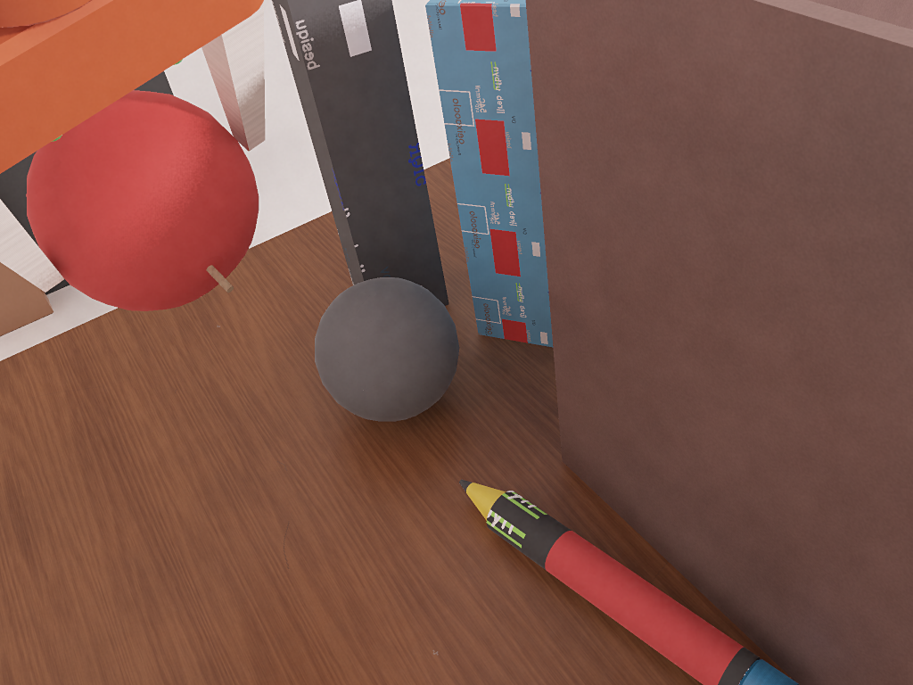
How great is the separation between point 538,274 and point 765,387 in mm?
177

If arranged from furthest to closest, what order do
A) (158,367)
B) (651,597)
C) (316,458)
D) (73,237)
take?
(158,367) → (316,458) → (651,597) → (73,237)

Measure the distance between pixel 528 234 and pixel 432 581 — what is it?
0.156 metres

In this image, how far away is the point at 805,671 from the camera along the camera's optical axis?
272 mm

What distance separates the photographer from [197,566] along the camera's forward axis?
1.146 ft

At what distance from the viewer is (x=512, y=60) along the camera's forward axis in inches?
12.45

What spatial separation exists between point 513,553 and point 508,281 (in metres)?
0.131

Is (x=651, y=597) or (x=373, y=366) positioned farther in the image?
(x=373, y=366)

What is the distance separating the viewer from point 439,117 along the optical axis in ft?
6.228

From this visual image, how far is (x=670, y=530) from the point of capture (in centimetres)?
30.7

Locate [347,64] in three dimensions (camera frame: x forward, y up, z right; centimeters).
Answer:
(34.8, 11.7, -4.6)

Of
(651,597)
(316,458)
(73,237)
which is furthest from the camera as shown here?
(316,458)

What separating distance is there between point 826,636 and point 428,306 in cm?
19.8

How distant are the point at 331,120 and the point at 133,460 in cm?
18.8

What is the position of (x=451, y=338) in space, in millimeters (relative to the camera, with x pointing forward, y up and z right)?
(369, 2, -2)

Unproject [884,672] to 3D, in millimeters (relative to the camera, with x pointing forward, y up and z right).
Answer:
(235, -94, 122)

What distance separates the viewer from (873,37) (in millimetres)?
147

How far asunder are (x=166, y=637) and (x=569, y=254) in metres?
0.217

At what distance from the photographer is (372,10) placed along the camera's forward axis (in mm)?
339

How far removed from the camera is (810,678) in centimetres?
27.2

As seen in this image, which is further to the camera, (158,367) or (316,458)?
(158,367)

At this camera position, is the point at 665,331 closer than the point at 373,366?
Yes

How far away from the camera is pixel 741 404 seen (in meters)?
0.232
